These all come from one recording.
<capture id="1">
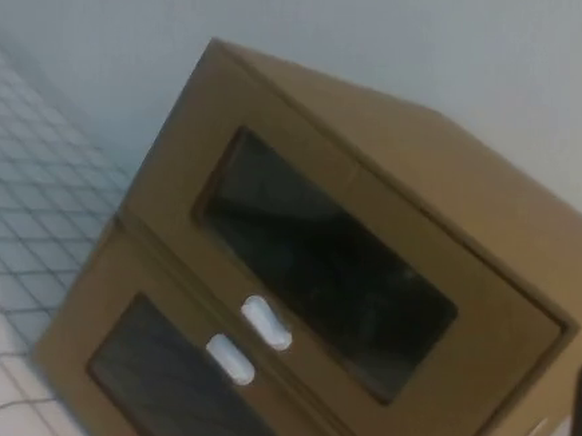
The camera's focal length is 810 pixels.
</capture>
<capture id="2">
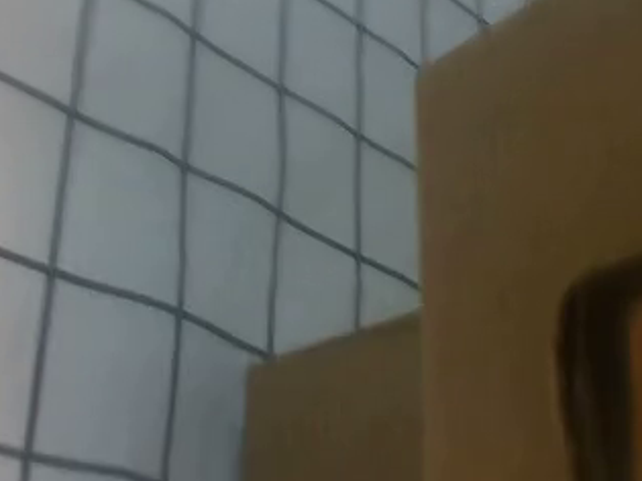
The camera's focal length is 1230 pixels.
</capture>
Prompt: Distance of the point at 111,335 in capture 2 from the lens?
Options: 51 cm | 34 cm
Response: 34 cm

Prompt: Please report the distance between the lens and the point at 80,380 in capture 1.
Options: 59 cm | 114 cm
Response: 59 cm

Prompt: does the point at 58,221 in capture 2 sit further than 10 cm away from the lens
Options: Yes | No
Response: Yes

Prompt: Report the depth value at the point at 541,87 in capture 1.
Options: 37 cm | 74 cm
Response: 74 cm

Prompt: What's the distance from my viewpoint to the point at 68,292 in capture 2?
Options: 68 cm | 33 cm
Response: 33 cm

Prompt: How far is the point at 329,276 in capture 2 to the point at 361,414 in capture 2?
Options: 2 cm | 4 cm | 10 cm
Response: 10 cm

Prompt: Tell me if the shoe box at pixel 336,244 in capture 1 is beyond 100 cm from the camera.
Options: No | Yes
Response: No

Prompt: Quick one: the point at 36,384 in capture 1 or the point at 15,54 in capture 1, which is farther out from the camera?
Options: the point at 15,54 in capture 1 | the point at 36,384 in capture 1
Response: the point at 15,54 in capture 1

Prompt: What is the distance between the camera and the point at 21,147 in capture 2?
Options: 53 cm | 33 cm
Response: 33 cm

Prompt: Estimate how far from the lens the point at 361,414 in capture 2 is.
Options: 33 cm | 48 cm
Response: 33 cm

